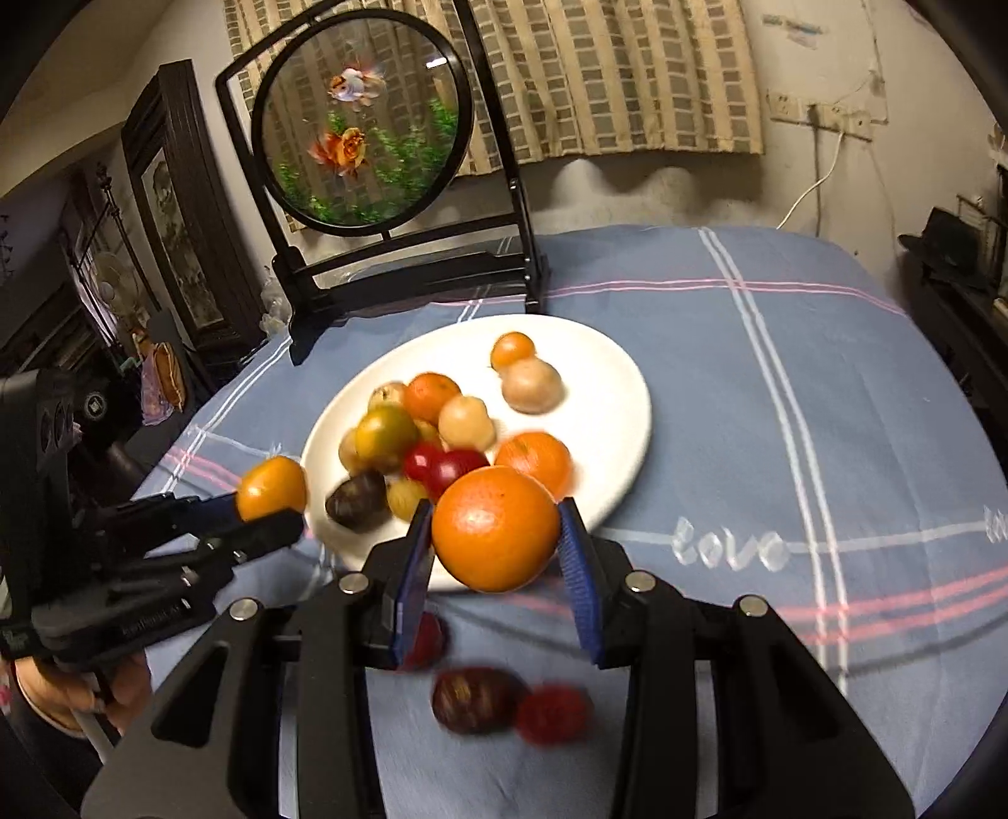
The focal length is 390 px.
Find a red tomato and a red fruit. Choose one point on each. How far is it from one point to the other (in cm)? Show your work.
Red tomato: pixel (421, 458), depth ≈ 24.0 cm
Red fruit: pixel (554, 715), depth ≈ 12.2 cm
Gap across the image ≈ 11.9 cm
Depth gap = 24.0 - 12.2 = 11.8 cm
Straight-line distance = sqrt(gap across the image^2 + depth gap^2) = sqrt(11.9^2 + 11.8^2) = 16.8 cm
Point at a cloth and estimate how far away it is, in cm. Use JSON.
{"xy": [820, 470], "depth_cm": 17.5}
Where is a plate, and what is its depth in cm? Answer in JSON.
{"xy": [603, 416], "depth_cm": 25.7}
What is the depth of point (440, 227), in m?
0.41
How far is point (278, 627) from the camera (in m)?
0.06
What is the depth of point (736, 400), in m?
0.24
